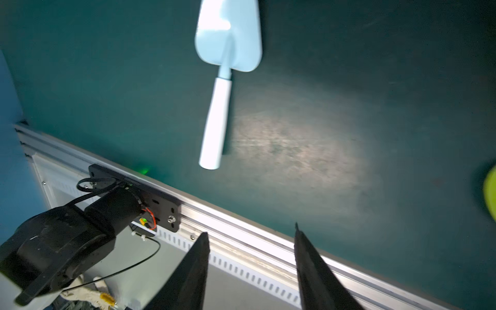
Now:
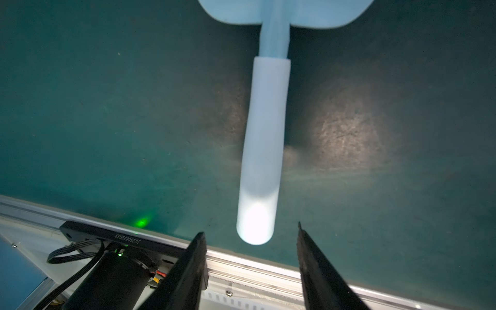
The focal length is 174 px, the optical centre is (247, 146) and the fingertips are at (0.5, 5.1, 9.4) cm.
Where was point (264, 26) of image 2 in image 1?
[221, 66]
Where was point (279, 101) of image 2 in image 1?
[225, 102]
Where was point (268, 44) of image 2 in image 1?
[222, 73]
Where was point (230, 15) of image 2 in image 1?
[207, 59]
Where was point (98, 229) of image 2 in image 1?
[113, 172]
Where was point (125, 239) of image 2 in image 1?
[131, 181]
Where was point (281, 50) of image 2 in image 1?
[227, 76]
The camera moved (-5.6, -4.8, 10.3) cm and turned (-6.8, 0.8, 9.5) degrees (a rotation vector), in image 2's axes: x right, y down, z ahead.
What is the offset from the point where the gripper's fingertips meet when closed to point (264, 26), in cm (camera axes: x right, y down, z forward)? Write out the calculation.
Match in image 1: (221, 66)
Lens distortion: small
With the camera's turn undone = (221, 66) rotated by (6.8, -0.8, -9.5) degrees = (201, 45)
Parallax in x = 201 - 264 = -63 px
Pixels from centre = 201 - 247 = -46 px
Depth = (focal length × move right - pixels from centre × move ahead) / parallax = (174 × (-5.6) - (-46) × 10.3) / (-63) = (-974.4 - (-473.8)) / (-63) = -500.6 / (-63) = 7.9 cm
Right of the camera ≈ 0.8 cm
Down from the camera ≈ -5.1 cm
From the fingertips = (right, down, depth) - fingertips = (0.8, -5.1, 7.9) - (0.5, 5.1, 9.4) = (0.3, -10.2, -1.5) cm
Would the fingertips close on that exact spot? no
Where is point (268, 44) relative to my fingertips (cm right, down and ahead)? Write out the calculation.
Match in image 1: (222, 73)
Lens distortion: small
With the camera's turn undone = (222, 73) rotated by (6.8, -0.8, -9.5) degrees = (204, 53)
Parallax in x = 204 - 268 = -64 px
Pixels from centre = 204 - 247 = -43 px
Depth = (focal length × move right - pixels from centre × move ahead) / parallax = (174 × (-5.6) - (-43) × 10.3) / (-64) = (-974.4 - (-442.9)) / (-64) = -531.5 / (-64) = 8.3 cm
Right of the camera ≈ 1.0 cm
Down from the camera ≈ -4.5 cm
From the fingertips = (right, down, depth) - fingertips = (1.0, -4.5, 8.3) - (0.5, 5.1, 9.4) = (0.5, -9.6, -1.1) cm
Would the fingertips close on that exact spot? no
